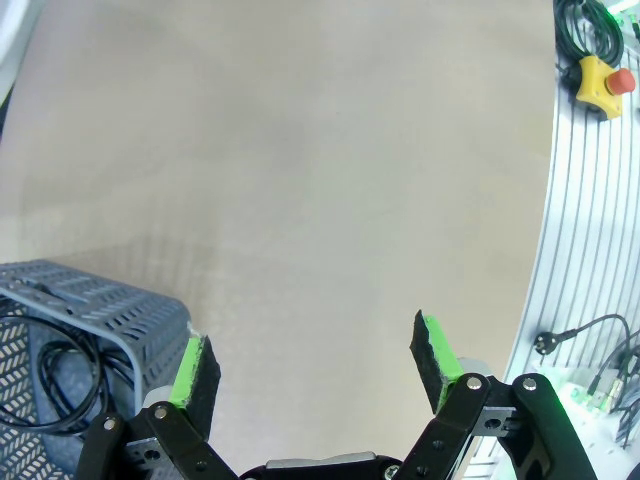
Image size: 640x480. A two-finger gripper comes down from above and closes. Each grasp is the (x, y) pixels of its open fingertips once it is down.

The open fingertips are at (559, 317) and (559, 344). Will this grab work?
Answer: Yes

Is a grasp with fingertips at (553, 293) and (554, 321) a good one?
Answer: No

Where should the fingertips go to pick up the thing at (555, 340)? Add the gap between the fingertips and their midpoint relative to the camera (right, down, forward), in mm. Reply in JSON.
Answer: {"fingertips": [[556, 316], [559, 346]], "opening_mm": 52, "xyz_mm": [358, 131, 460]}

